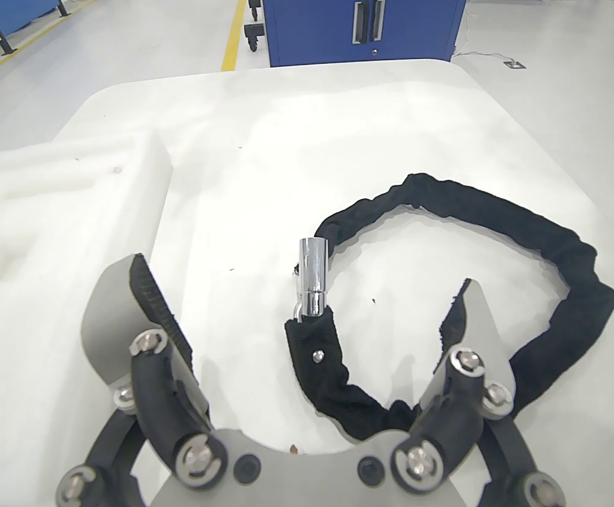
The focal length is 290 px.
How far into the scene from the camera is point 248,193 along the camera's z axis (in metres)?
0.29

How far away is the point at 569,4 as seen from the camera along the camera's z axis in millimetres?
3098

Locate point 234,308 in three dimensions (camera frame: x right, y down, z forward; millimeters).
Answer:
(-52, 39, 206)

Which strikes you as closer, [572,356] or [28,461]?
[28,461]

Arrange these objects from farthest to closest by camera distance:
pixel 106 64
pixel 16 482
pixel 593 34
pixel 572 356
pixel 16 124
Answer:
pixel 593 34 > pixel 106 64 > pixel 16 124 > pixel 572 356 > pixel 16 482

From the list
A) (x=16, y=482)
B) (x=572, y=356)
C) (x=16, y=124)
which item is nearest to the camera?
(x=16, y=482)

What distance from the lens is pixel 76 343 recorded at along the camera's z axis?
0.15m

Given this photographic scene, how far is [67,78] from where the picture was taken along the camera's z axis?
2.16 meters

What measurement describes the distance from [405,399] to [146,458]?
0.480 feet

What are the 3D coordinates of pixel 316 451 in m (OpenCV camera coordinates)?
(0.005, 0.105, 0.148)

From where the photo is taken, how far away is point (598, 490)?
125mm

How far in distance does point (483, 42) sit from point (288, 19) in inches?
90.04

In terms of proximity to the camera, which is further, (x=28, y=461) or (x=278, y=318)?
(x=278, y=318)

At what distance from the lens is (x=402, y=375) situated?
0.17m

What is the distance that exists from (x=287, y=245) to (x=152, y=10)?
443.4 cm

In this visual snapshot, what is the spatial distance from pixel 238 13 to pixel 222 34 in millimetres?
624

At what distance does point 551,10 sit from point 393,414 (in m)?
4.69

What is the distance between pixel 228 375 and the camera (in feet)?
0.58

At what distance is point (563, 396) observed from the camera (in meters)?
0.16

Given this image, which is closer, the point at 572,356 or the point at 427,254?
the point at 572,356

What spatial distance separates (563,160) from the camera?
131.8cm

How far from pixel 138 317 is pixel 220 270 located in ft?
0.48

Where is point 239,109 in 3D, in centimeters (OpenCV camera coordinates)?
(-9.2, -19.7, 40.0)
